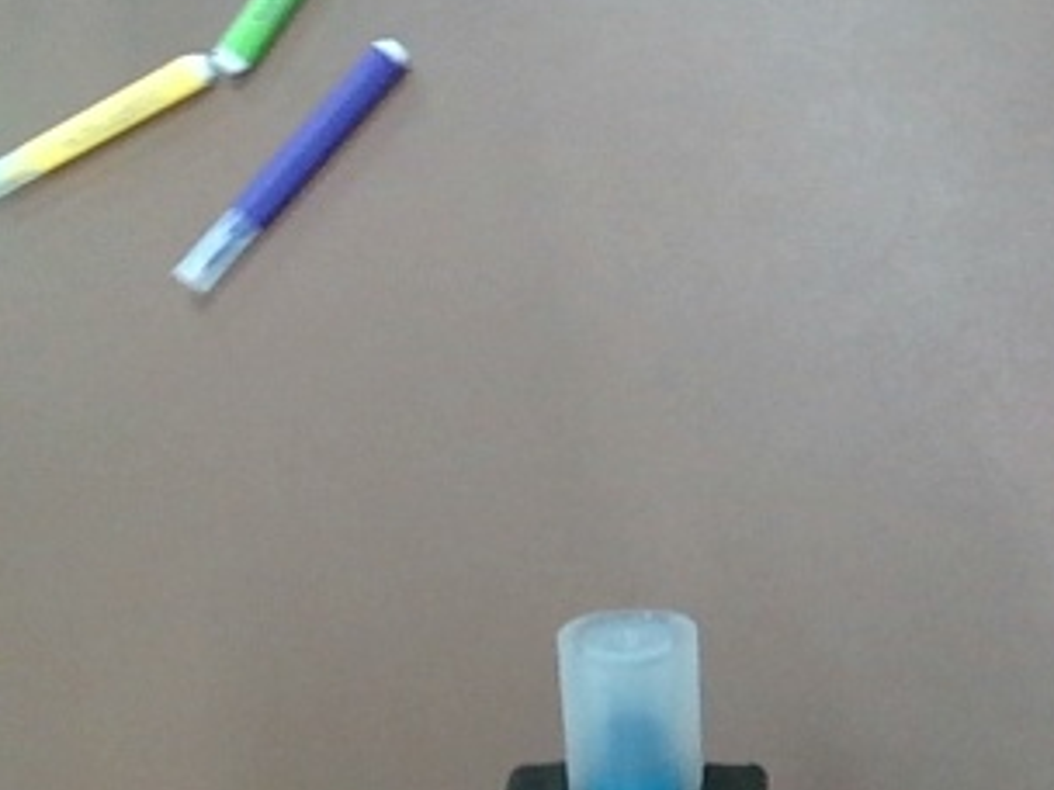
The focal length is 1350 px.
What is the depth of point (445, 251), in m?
0.514
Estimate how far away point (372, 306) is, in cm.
51.3
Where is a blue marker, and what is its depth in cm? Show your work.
Position in the image: (383, 67)
Opposite edges: (186, 286), (400, 45)
Apparent span = sqrt((400 - 186)**2 + (286 - 45)**2) = 322 px
True span ~ 13.2 cm
Distance = focal length * true span / apparent span = 1350 * 13.2 / 322 = 55.3 cm
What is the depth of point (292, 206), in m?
0.554
